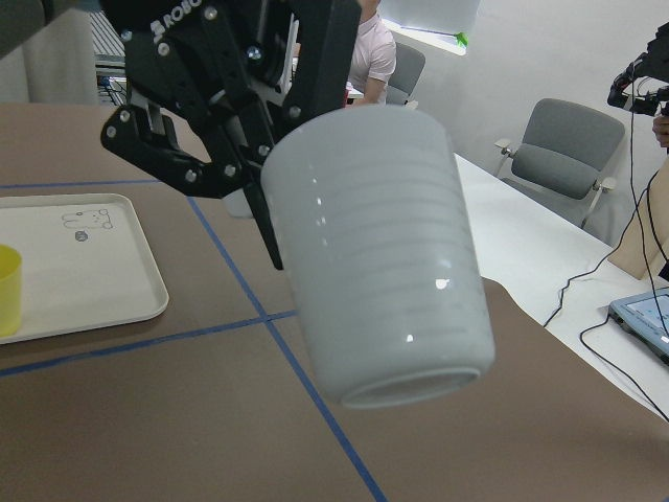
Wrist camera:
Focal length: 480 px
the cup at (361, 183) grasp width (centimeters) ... 7.4
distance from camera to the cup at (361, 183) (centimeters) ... 17.8
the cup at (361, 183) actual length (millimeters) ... 116
